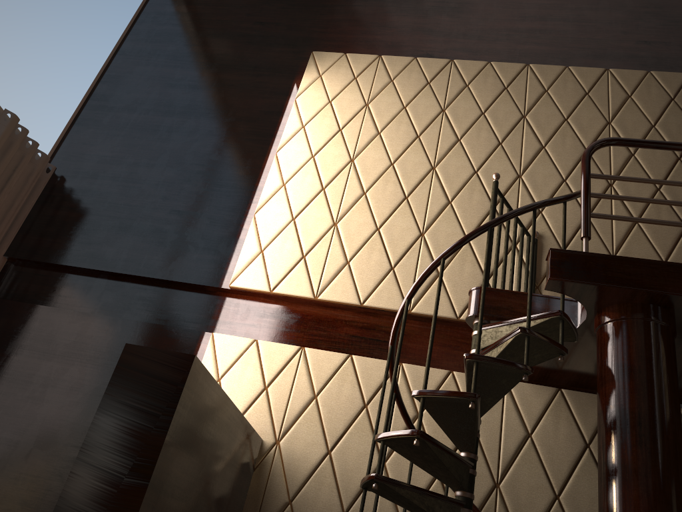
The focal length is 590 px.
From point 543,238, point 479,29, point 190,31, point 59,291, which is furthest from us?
point 190,31

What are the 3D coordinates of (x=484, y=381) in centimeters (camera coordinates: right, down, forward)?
(61, 53, 253)

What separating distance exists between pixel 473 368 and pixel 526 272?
1.32 metres

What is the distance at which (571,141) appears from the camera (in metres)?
4.27

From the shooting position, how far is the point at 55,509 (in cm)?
206

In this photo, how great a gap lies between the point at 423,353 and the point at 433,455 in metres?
1.22

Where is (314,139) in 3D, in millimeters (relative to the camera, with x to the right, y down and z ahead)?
(-202, -899, 4544)

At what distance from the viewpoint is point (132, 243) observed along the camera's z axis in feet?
13.9

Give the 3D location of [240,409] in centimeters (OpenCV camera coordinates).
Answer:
(-58, 90, 345)

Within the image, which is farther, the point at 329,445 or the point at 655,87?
the point at 655,87

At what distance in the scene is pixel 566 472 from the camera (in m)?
3.09

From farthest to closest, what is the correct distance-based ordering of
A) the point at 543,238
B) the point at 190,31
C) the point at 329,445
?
the point at 190,31 → the point at 543,238 → the point at 329,445

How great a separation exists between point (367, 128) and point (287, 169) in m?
0.71

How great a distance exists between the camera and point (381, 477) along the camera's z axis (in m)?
2.42

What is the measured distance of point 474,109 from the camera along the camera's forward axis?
14.9 ft

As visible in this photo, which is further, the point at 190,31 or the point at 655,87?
the point at 190,31

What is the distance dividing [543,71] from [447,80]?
0.75 metres

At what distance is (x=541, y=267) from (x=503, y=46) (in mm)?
2175

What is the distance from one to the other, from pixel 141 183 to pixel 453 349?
8.69 ft

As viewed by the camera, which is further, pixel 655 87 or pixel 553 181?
pixel 655 87

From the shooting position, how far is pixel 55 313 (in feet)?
13.0

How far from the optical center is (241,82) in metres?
5.03

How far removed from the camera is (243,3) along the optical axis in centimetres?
563
